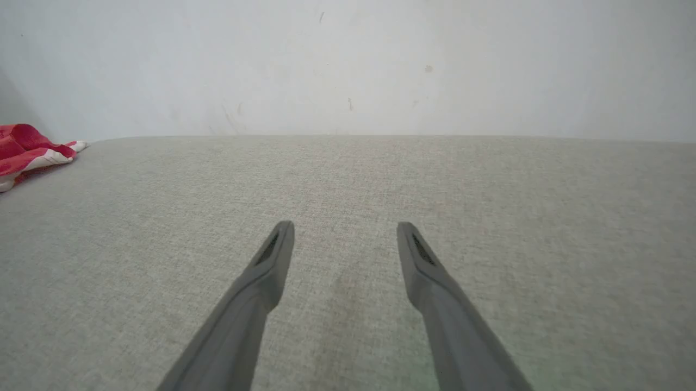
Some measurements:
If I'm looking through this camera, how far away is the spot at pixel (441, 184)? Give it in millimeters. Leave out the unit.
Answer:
187
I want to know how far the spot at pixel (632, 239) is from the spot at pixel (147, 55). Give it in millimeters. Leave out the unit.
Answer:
728
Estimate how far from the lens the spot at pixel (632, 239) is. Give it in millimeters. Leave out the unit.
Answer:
128
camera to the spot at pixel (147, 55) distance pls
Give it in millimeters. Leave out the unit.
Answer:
518
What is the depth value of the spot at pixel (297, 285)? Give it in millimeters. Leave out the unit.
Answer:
127
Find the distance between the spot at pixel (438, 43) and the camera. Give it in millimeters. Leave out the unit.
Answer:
362
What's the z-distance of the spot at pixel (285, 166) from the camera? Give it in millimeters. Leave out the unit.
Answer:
240
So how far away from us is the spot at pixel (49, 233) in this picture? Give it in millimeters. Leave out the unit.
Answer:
191
